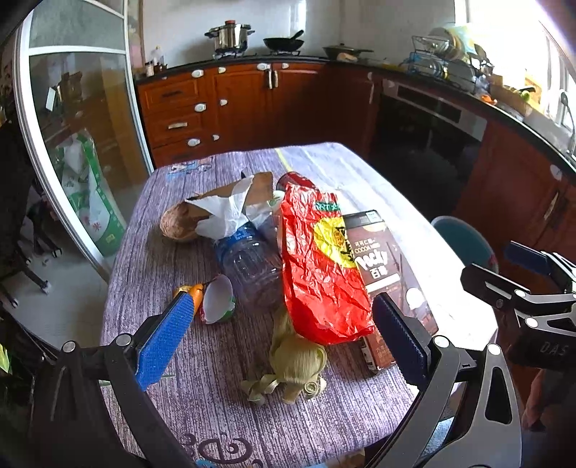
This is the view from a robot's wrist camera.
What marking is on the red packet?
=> It has a jagged yellow patch printed on it.
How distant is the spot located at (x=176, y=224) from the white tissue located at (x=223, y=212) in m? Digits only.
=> 0.181
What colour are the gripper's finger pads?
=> Blue
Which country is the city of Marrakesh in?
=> Morocco
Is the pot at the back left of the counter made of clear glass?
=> No, it's shiny metal.
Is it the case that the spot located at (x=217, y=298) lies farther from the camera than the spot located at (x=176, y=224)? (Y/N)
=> N
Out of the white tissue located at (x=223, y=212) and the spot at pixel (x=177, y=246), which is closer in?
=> white tissue located at (x=223, y=212)
